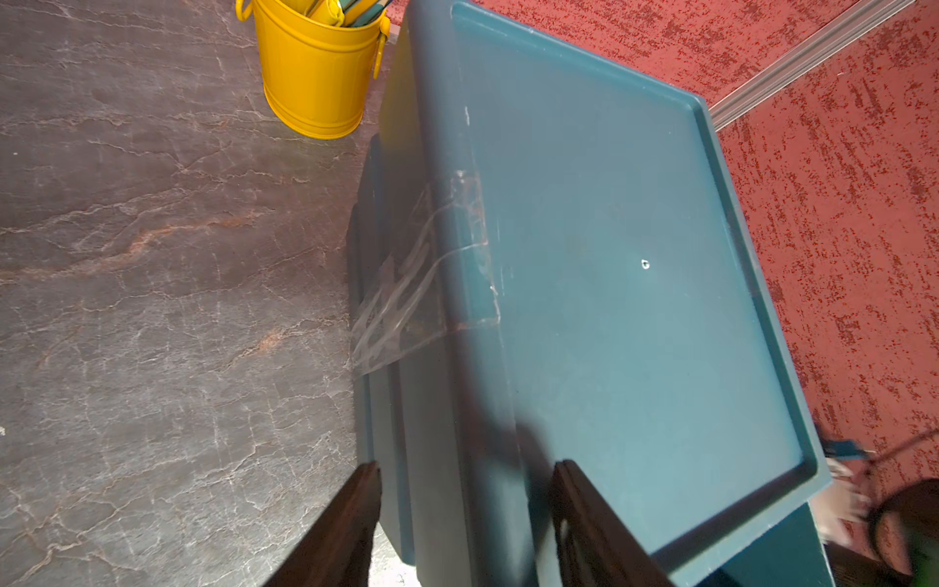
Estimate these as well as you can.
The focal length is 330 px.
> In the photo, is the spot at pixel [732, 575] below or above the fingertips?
below
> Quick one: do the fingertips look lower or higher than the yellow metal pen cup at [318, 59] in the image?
lower
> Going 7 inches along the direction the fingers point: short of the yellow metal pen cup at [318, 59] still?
yes
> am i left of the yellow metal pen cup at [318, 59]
no
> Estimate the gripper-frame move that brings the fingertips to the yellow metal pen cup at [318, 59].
left: 4.4 inches, up: 4.8 inches and forward: 9.3 inches
